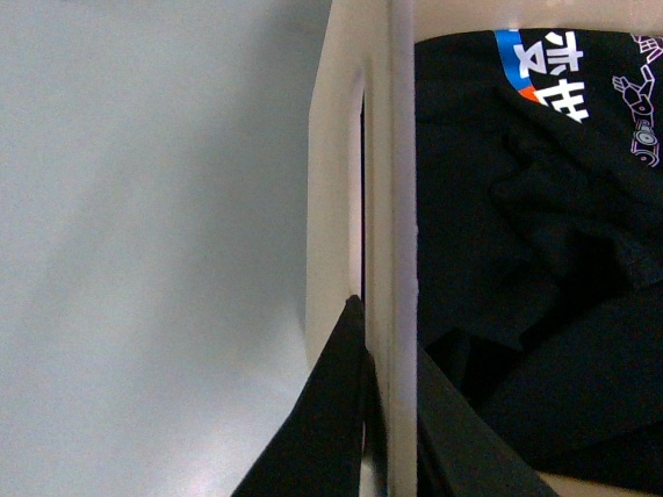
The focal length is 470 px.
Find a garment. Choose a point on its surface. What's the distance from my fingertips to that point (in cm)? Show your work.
Where the fingertips would meet: pixel (362, 308), depth: about 10.2 cm
Garment: pixel (552, 131), depth: about 24.3 cm
Forward = object depth - fingertip depth = 24.3 - 10.2 = 14.1 cm
Right of the fingertips: about 11.5 cm
Down from the fingertips: about -6.7 cm
Straight-line distance = sqrt(forward^2 + right^2 + down^2) = sqrt(14.1^2 + 11.5^2 + (-6.7)^2) = 19.4 cm
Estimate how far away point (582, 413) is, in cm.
21.1
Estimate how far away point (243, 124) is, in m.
0.279
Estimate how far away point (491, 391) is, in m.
0.221
